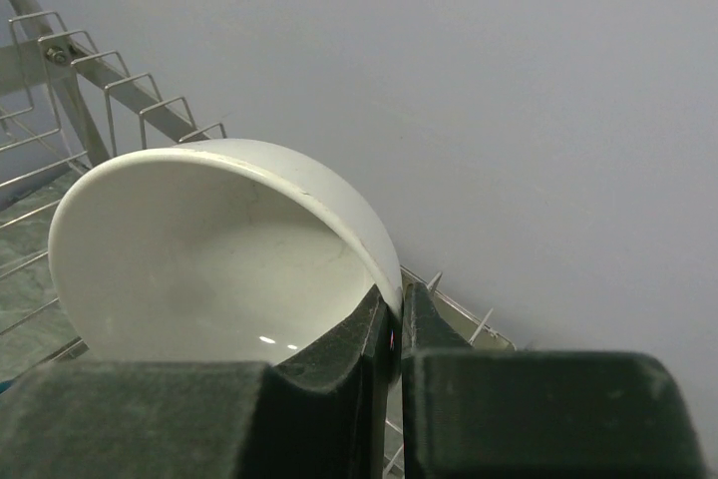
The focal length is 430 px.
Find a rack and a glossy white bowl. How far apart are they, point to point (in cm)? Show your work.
Rack: at (51, 57), depth ~ 29.1 cm
Glossy white bowl: at (221, 246), depth ~ 16.7 cm
Difference across the image ~ 21.4 cm
Depth difference = 29.1 - 16.7 = 12.4 cm
Straight-line distance = sqrt(difference across the image**2 + depth difference**2) = sqrt(21.4**2 + 12.4**2) = 24.7 cm
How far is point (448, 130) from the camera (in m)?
0.411
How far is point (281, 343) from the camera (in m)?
0.179
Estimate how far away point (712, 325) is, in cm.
44.0
